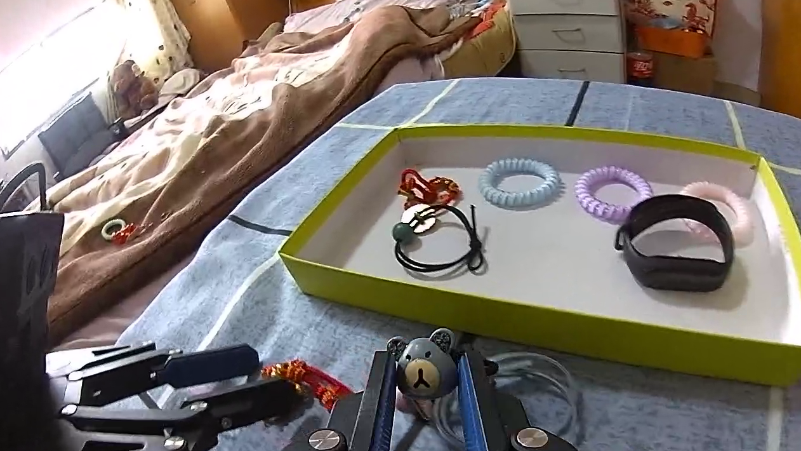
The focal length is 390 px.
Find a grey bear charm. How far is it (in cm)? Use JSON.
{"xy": [427, 371], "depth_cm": 11.3}
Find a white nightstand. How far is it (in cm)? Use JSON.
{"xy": [569, 10], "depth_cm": 101.3}
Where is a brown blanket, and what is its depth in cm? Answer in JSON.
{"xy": [180, 173], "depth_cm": 58.9}
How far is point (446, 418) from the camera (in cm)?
15.4
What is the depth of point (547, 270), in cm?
19.7
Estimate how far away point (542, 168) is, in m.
0.25
